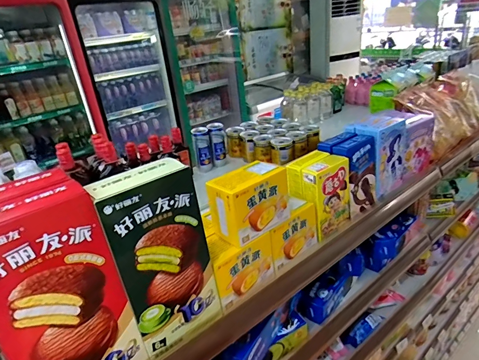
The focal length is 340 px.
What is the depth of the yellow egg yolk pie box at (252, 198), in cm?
50.8
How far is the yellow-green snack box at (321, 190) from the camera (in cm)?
62.6
